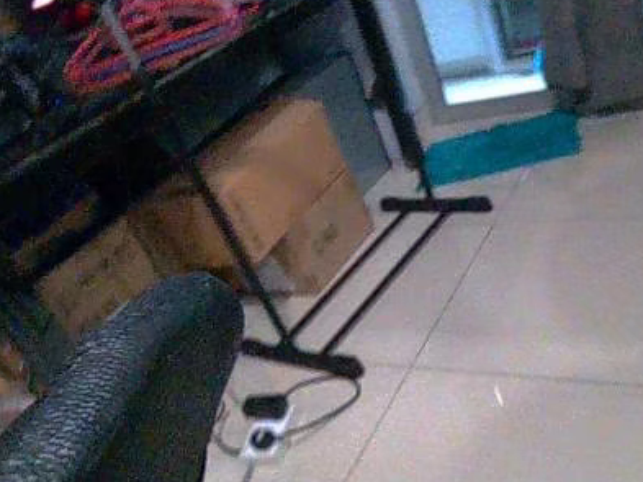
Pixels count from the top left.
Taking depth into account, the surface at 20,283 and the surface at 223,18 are 1.9 feet apart.
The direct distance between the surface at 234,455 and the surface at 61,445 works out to 4.5 feet.
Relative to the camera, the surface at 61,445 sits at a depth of 0.2 feet.
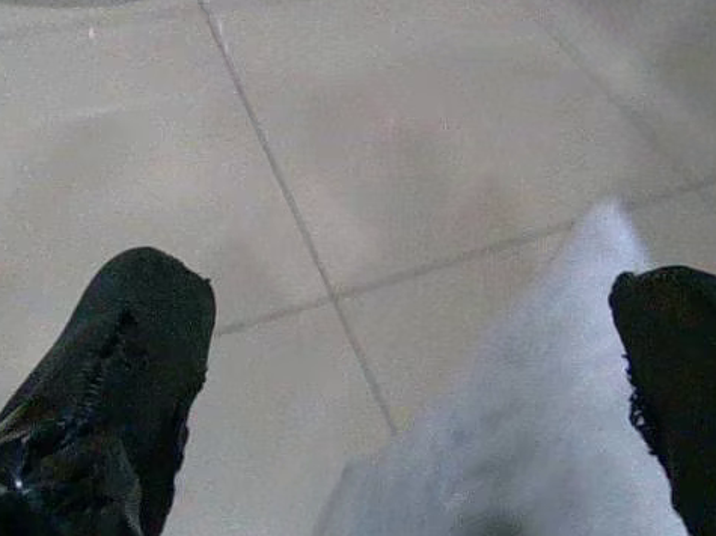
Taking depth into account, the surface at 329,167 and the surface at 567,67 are 1.5 feet apart.
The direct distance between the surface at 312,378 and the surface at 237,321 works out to 0.3 feet.
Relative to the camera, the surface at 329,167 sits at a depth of 2.7 feet.
